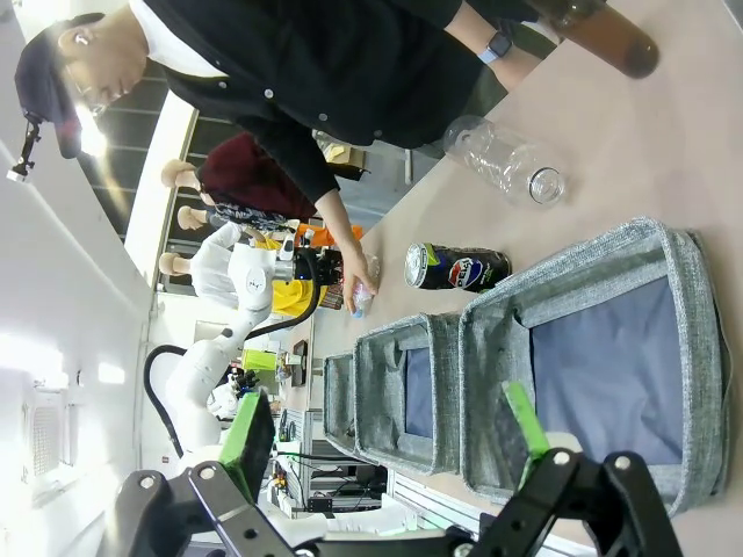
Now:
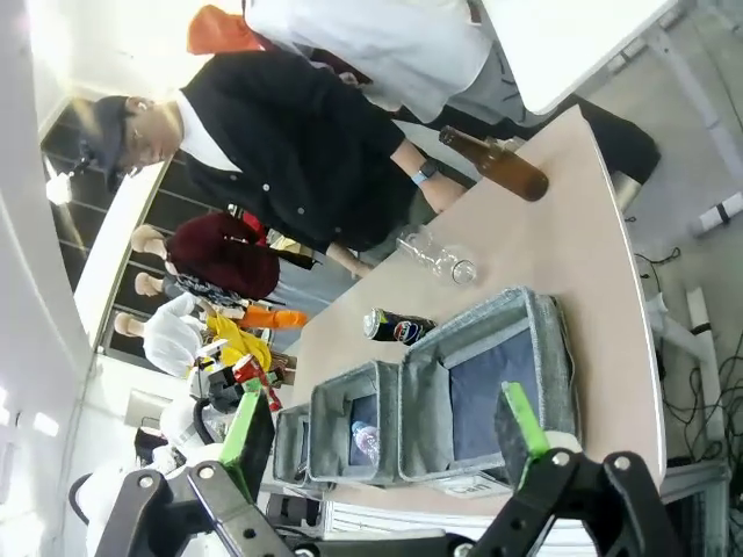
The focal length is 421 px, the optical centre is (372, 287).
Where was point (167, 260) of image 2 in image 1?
[202, 191]
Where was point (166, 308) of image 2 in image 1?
[211, 240]
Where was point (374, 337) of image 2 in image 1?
[421, 284]
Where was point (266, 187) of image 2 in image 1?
[269, 93]
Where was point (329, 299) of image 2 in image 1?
[383, 210]
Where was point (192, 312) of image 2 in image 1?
[240, 240]
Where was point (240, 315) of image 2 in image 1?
[291, 236]
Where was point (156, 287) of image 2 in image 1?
[200, 219]
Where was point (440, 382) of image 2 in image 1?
[517, 346]
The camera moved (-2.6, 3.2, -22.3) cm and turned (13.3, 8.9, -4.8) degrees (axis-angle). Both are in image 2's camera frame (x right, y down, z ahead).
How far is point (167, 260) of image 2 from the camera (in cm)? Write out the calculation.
Match in image 1: (202, 191)
Lens distortion: too large to triangulate
Depth by eye ~ 219.3 cm
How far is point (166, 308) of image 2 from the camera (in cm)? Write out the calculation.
Match in image 1: (211, 240)
Lens distortion: too large to triangulate
Depth by eye ~ 258.9 cm
